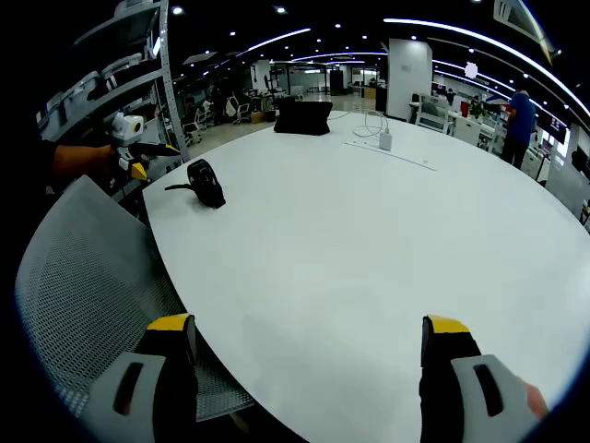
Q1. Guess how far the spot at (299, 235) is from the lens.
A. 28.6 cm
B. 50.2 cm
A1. A.

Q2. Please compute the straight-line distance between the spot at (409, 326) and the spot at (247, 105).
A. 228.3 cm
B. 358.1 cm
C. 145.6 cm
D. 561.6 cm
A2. D.

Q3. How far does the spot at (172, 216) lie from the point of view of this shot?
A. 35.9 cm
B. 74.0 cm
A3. A.

